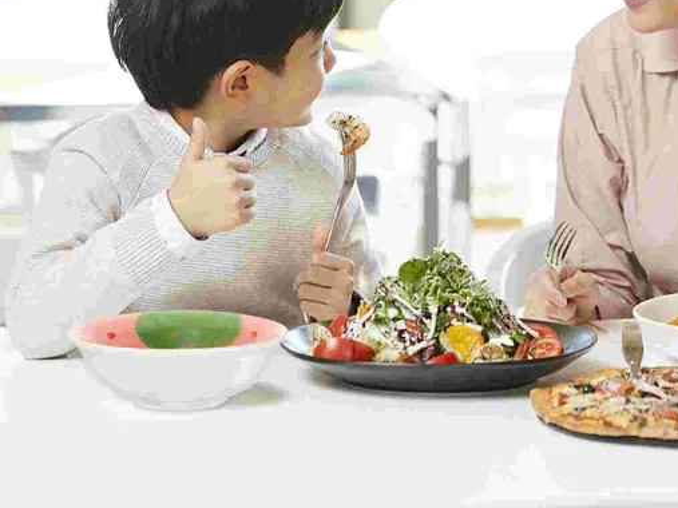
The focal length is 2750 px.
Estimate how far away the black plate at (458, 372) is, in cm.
214.7
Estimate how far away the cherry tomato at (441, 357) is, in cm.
216.3
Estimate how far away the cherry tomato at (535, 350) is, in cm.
220.0
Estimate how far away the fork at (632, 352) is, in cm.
212.2
